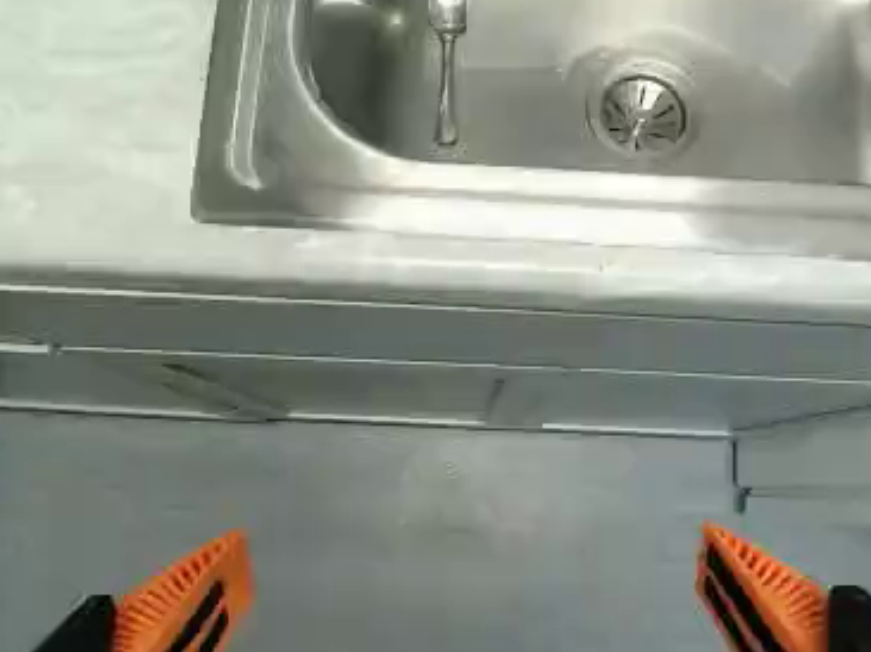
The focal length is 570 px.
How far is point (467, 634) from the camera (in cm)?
111.1
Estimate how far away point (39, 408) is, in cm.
111.0
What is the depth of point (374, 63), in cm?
49.5
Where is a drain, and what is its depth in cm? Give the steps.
Position in the image: (641, 117)
Opposite edges: (591, 115), (686, 115)
Size in the image = 686 - 591 = 95 px
Real size ≈ 9.4 cm
Distance = focal length * real size / size in the image = 570 * 9.4 / 95 = 56.4 cm
